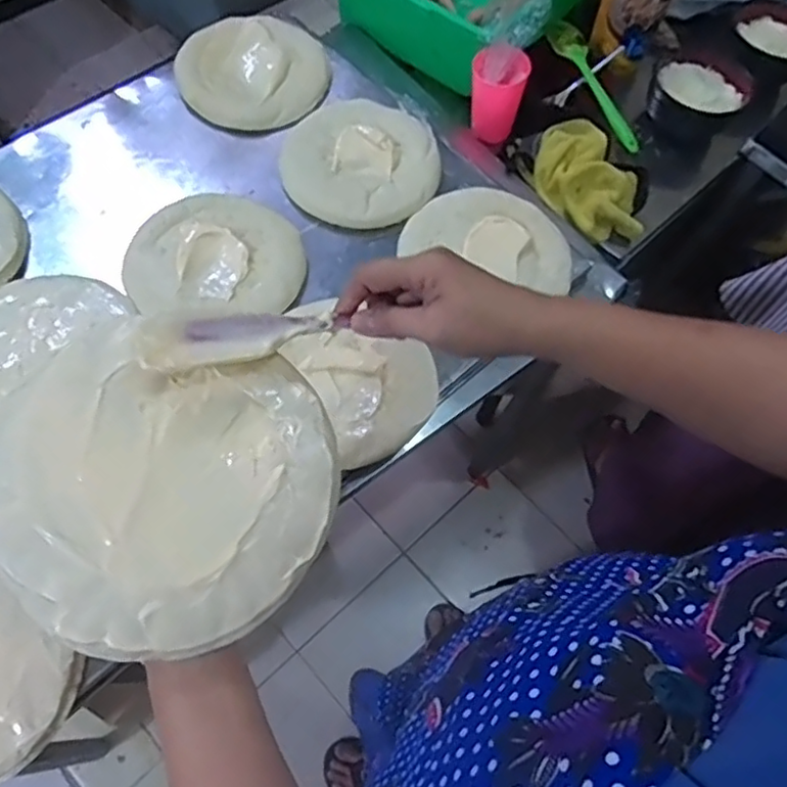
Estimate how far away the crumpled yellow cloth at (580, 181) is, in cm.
89.6
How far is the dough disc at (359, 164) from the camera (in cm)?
82.9
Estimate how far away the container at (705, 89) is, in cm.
98.2
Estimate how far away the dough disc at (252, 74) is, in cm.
90.5
